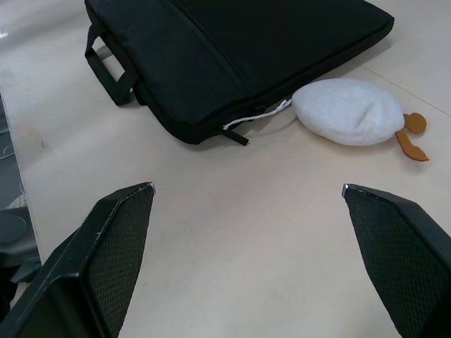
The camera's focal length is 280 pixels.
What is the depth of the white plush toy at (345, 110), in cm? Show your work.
True size ≈ 12.6 cm
Endpoints: (291, 99), (425, 128)
Size in pixels = √((425 - 291)² + (128 - 99)²) = 137 px
Distance = focal length · true size / size in pixels = 280 · 12.6 / 137 = 25.8 cm
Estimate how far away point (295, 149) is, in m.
0.261
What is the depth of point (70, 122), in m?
0.330
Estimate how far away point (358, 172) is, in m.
0.237
